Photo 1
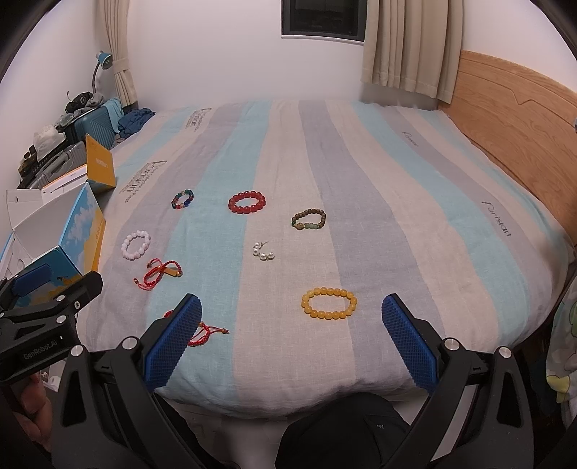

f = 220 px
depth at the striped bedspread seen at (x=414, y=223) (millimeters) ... 413
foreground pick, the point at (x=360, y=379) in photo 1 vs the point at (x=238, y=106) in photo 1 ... point at (x=360, y=379) in photo 1
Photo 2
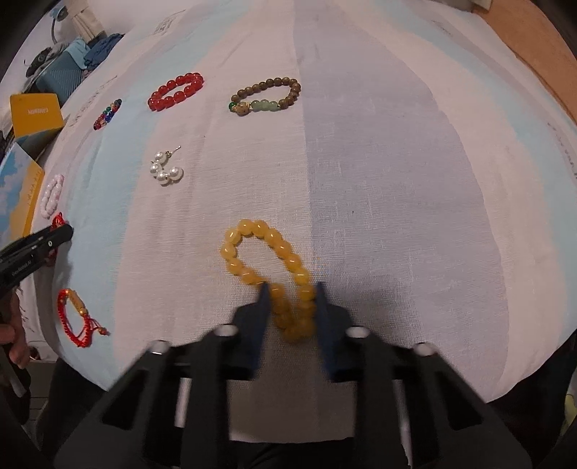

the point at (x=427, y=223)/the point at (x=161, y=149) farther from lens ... point at (x=161, y=149)
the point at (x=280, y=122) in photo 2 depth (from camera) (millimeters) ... 163
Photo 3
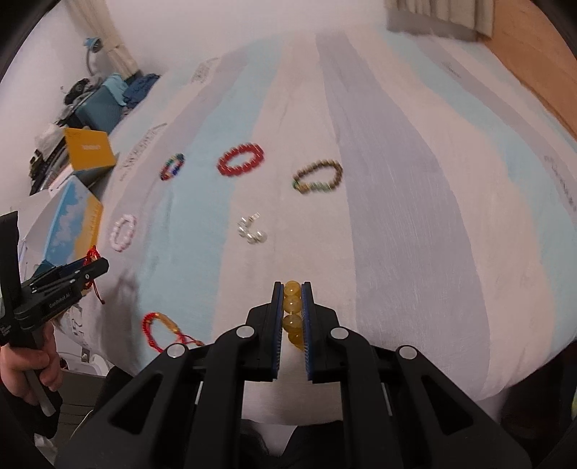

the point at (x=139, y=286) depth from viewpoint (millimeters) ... 251
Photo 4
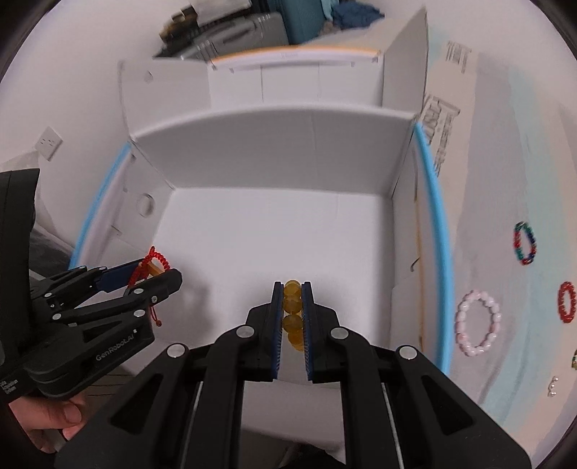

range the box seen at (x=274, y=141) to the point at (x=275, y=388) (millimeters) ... 257
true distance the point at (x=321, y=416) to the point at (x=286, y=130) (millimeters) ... 292
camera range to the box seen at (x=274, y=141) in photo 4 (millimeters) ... 211
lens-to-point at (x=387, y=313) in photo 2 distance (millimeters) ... 113
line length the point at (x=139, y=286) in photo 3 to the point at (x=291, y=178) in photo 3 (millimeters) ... 265
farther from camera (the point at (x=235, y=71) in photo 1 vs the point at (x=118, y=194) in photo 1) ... point at (x=235, y=71) in photo 1
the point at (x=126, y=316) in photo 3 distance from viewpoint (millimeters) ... 232
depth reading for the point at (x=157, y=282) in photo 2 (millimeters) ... 127
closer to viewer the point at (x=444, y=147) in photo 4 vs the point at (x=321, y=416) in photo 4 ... point at (x=321, y=416) in photo 4
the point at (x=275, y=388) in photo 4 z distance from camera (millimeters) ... 192
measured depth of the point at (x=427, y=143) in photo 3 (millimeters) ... 289
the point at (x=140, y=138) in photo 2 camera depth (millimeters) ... 180
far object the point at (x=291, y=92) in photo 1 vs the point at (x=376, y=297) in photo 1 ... point at (x=291, y=92) in photo 1
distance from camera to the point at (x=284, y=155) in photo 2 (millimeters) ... 152
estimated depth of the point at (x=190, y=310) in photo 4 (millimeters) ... 232
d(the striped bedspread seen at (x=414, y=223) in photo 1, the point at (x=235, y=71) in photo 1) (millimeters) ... 1235
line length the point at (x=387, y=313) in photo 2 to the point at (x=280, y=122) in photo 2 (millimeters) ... 158
